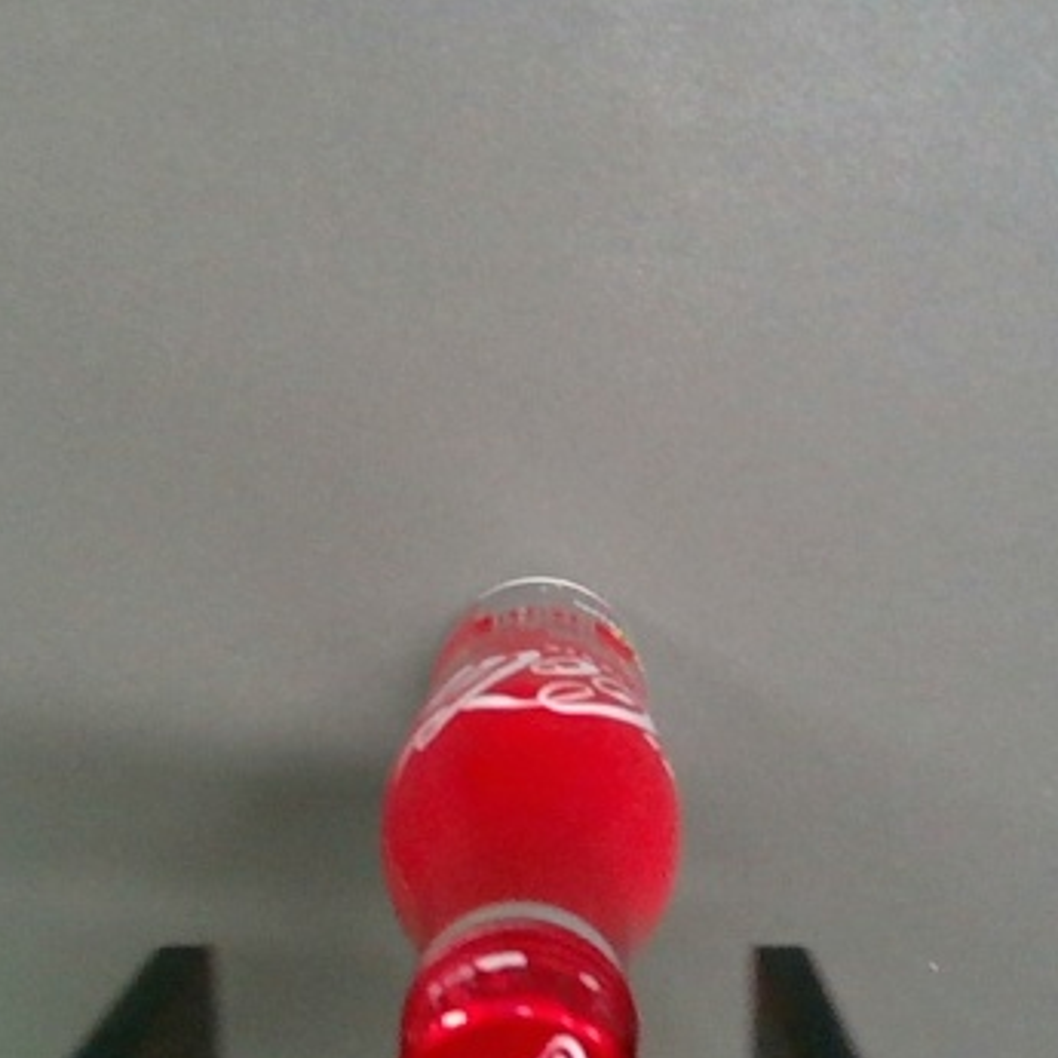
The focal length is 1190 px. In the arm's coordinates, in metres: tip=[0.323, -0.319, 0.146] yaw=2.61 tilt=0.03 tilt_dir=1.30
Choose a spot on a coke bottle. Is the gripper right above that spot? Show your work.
Coke bottle: at (532, 798)
Where the gripper would land: (467, 989)
Gap right in the picture ≈ 0.008 m
Gap up in the picture ≈ 0.018 m
Picture right, in the arm's axes = (cos(yaw), sin(yaw)) = (cos(2.61), sin(2.61)) = (-0.862, 0.507)
Picture up, in the arm's axes = (-sin(yaw), cos(yaw)) = (-0.507, -0.862)
Move = gap right × picture right + gap up × picture up = 0.008 × (-0.862, 0.507) + 0.018 × (-0.507, -0.862) = (-0.016, -0.011) m
Goal = tip + move = (0.323, -0.319) + (-0.016, -0.011) = (0.307, -0.330) m
Length of the move = √((-0.016)² + (-0.011)²) = 0.019 m
Lined up (within 0.02 m)? 0.019 < 0.02, so yes
